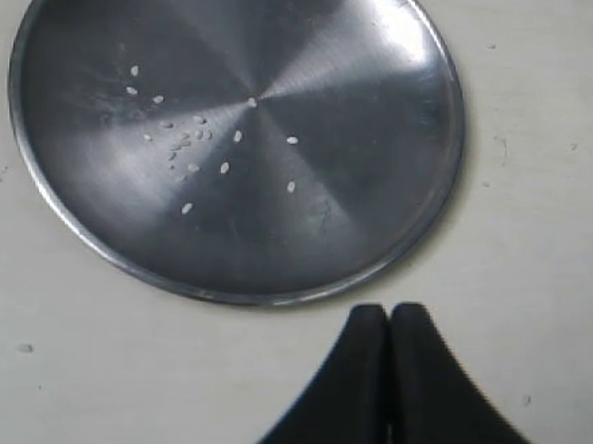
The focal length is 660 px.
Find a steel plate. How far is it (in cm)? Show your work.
Pixel: (237, 101)
Opposite edges: (11, 106), (462, 106)
Span in the image = 462 - 11 = 451 px
Physical span ~ 19.8 cm
Depth = focal length * physical span / span in the image = 660 * 19.8 / 451 = 29.0 cm
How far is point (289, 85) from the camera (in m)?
0.317
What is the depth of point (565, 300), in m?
0.318
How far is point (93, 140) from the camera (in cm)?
27.7
